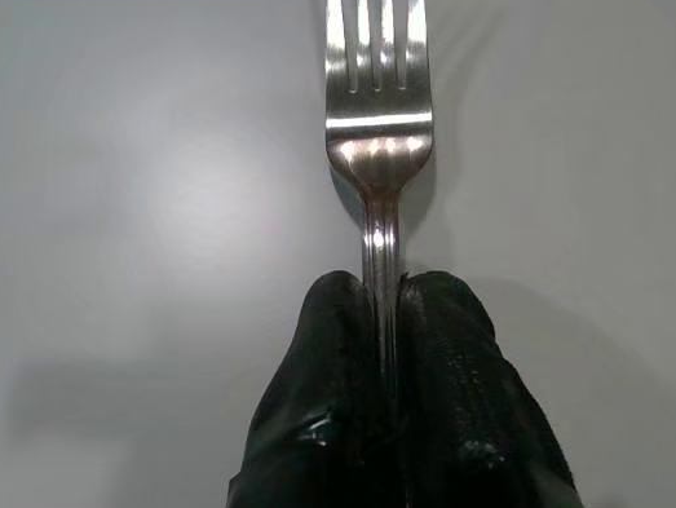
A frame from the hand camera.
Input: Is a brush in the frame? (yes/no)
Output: No.
Input: Point to the fork, then give the depth in cm.
Output: (378, 98), 11.3 cm
Input: What distance is there between point (215, 242) and point (401, 176) in cm?
Output: Approximately 4.5 cm.
